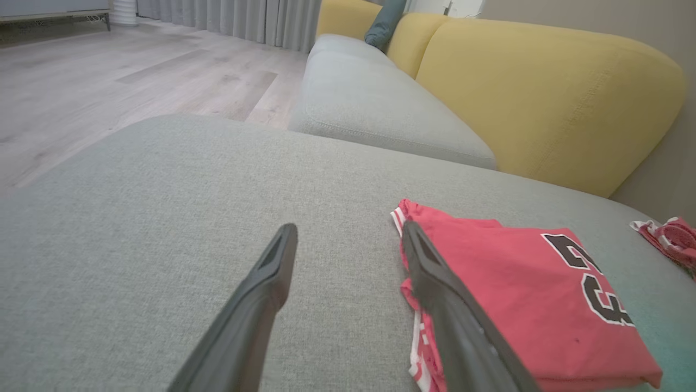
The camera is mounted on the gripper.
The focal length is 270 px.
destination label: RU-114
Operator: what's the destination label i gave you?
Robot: the destination label is RU-114.
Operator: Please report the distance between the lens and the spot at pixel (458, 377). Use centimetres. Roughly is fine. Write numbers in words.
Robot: Six centimetres.
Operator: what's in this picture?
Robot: a gripper reaches over a grey upholstered sofa seat with a folded red garment on it, another bunched-up red item off to the right, and yellow backrests and a pale wood-look floor behind.
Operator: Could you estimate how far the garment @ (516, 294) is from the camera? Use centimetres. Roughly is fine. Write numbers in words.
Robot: Twenty centimetres.
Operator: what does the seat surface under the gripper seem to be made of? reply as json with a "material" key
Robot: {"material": "woven fabric"}
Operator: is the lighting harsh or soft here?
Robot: it's soft and fairly even, with no harsh shadows.
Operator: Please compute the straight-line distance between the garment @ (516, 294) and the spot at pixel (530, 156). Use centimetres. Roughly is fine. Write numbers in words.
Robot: Sixty-one centimetres.
